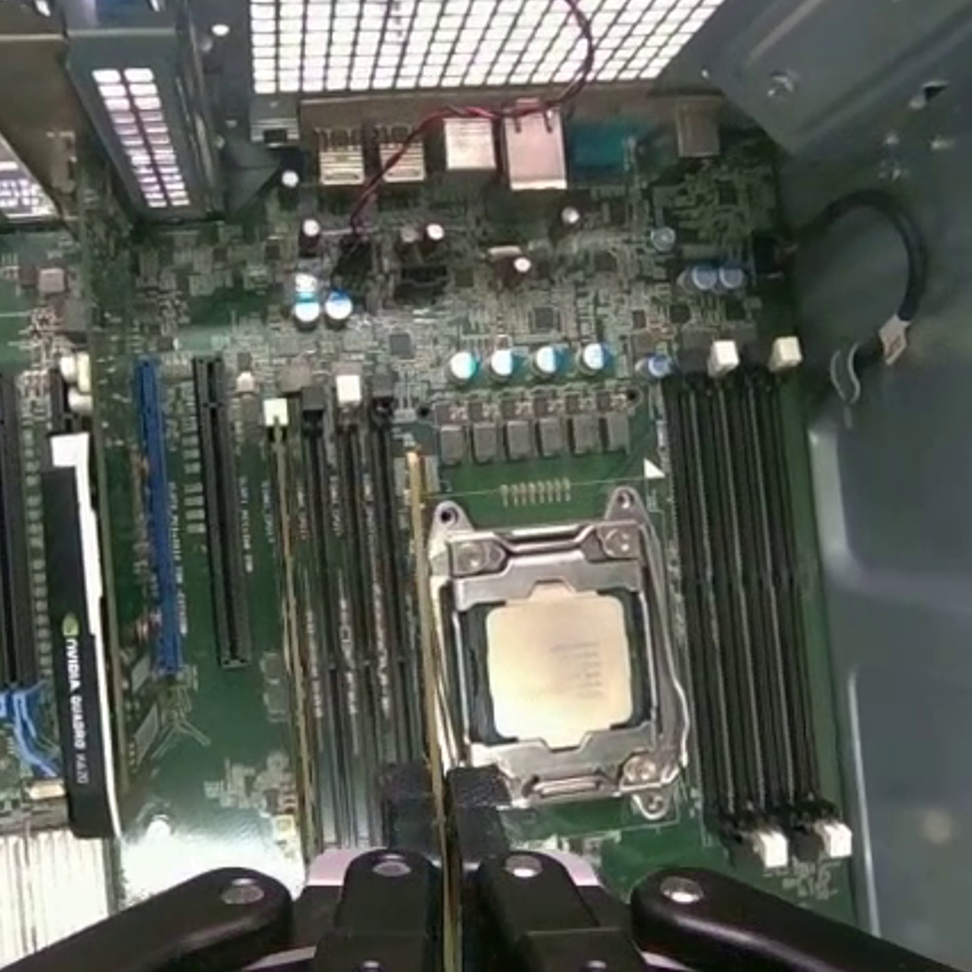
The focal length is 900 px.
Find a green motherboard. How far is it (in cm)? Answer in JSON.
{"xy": [283, 447], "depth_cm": 25.1}
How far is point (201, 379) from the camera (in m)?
0.26
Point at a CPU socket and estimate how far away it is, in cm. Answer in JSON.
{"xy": [561, 693], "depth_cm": 26.9}
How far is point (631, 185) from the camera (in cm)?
28.8
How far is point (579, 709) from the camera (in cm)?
27.0
